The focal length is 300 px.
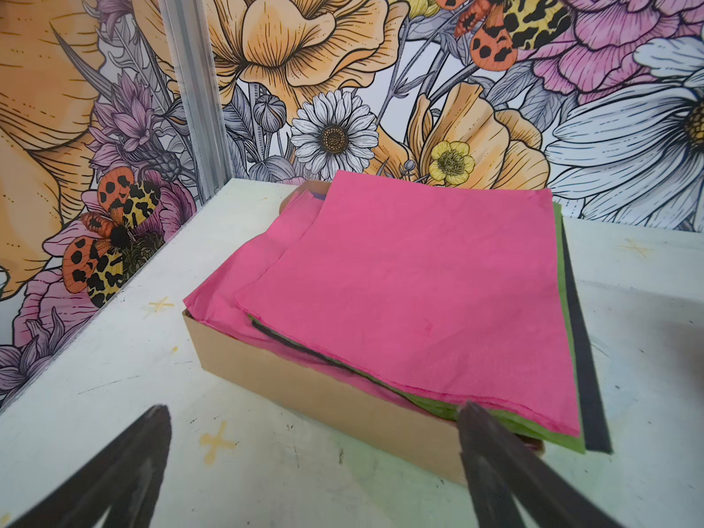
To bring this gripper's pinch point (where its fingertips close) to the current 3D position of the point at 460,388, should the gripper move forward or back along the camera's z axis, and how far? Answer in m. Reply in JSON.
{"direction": "forward", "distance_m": 0.066}

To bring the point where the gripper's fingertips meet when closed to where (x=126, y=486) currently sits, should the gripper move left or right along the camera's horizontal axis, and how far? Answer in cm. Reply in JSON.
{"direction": "left", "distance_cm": 4.4}

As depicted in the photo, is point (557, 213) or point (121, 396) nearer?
point (121, 396)

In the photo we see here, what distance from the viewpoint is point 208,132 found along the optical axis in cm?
41.7

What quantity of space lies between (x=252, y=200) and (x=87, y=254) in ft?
0.650

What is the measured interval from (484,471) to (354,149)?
408 millimetres

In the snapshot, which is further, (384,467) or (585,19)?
(585,19)

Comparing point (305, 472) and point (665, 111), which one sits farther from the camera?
point (665, 111)

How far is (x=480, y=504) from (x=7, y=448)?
0.266 meters

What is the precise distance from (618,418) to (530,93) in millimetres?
322

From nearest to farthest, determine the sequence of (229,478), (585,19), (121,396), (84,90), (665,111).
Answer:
(229,478), (121,396), (84,90), (585,19), (665,111)

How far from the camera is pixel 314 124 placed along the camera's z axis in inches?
16.64

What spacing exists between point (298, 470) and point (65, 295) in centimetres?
27.2

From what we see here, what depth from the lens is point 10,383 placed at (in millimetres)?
222

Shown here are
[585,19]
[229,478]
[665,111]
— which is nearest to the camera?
[229,478]

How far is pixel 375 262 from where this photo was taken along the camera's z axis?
0.244 m

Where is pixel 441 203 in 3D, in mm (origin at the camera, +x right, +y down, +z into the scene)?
(81, -54, 287)

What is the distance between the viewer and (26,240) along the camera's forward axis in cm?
21.6

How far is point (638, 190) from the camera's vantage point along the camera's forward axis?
1.388 feet

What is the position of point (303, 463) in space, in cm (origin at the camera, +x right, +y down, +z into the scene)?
(-3.0, 11.3, 18.1)

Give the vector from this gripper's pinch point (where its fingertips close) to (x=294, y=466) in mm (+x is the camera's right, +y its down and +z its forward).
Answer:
(-23, 66, 85)

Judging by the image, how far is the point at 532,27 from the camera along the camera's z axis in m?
0.336

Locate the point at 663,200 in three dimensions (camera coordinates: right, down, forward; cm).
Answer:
(38.8, -7.6, 42.6)

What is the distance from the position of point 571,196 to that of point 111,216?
57.6 cm

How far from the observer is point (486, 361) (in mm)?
169

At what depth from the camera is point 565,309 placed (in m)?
0.204

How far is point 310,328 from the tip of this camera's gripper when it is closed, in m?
0.101
